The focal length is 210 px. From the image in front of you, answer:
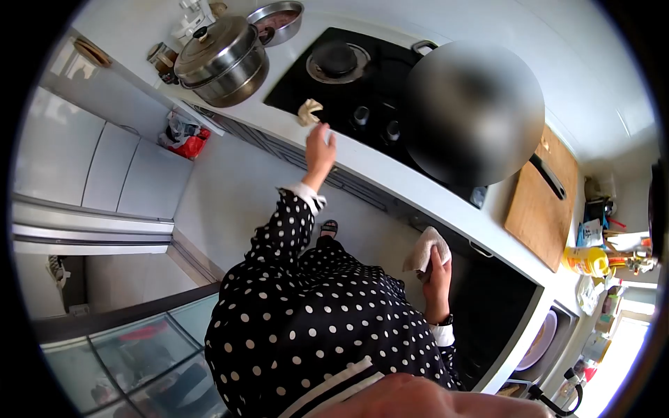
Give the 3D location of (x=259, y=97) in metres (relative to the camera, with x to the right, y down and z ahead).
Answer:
(-0.266, -0.388, 0.606)

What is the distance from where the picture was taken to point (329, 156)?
1.523 ft

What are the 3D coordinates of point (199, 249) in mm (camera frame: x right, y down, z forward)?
(-1154, 299, 1479)

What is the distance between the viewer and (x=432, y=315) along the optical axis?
0.375 metres

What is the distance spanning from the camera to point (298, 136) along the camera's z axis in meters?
0.588

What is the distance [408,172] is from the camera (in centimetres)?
55.2

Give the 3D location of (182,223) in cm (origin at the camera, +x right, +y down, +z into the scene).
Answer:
(-134.7, 9.1, 147.9)

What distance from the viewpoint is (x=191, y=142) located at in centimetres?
144.3

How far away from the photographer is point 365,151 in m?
0.555

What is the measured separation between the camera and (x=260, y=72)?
56.4cm

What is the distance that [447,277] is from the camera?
1.309 feet

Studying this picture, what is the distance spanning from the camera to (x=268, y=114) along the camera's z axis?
60.9 cm
